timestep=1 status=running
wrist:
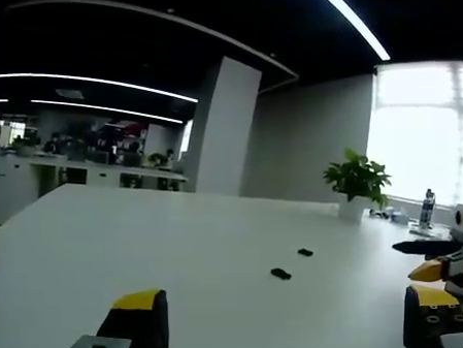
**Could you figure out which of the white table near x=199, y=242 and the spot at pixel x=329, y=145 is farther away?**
the spot at pixel x=329, y=145

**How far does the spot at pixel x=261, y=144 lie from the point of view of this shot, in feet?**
14 ft

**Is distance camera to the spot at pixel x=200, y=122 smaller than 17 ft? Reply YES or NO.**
YES

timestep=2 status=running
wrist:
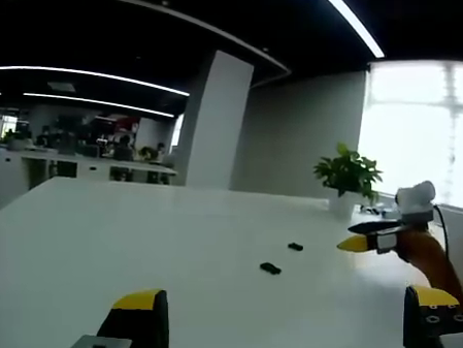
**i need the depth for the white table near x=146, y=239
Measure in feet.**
1 ft

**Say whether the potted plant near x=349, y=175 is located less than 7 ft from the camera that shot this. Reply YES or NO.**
YES

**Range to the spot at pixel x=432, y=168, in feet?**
5 ft

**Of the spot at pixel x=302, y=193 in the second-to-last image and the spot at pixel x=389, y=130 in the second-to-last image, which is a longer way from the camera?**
the spot at pixel x=302, y=193 in the second-to-last image

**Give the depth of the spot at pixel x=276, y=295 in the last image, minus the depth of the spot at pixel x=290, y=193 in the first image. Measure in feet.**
-10 ft

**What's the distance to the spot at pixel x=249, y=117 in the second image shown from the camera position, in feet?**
14 ft

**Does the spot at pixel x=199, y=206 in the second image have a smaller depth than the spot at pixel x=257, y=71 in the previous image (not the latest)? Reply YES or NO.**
YES

